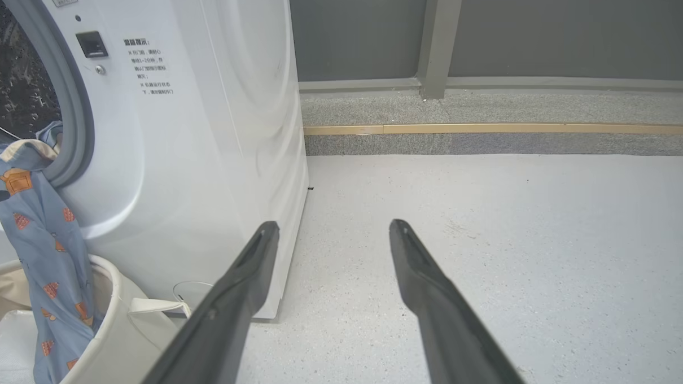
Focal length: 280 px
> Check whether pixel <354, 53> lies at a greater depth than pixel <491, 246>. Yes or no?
Yes
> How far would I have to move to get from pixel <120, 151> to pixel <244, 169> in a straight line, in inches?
5.4in
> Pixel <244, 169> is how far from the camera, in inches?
13.6in
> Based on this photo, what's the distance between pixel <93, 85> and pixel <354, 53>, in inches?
36.0in
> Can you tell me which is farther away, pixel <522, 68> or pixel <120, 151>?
Pixel <522, 68>
